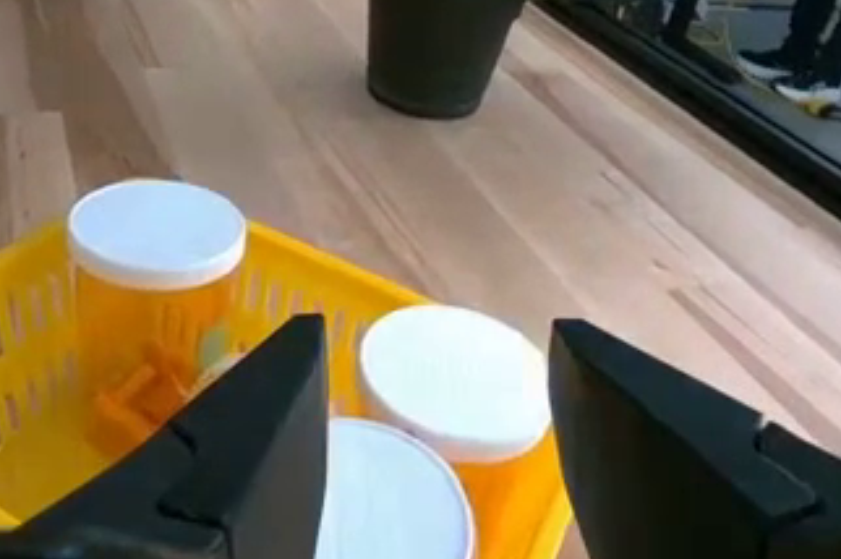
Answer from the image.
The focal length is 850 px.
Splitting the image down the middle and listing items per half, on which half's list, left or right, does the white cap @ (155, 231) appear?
left
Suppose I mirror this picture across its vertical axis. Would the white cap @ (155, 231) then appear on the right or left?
right
